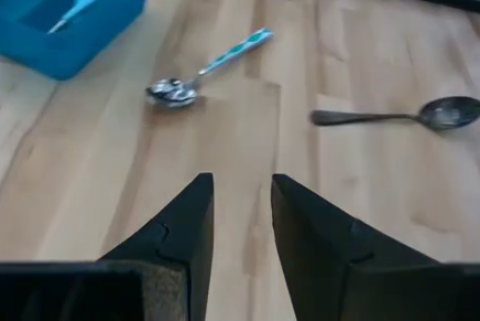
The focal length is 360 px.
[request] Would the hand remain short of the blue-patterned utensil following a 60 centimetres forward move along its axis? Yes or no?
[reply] No
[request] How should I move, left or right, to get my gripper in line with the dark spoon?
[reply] I'm going with right.
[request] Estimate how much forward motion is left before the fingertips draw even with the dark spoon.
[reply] 28.4 centimetres ahead.
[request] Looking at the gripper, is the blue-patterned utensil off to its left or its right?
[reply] Looks like left.
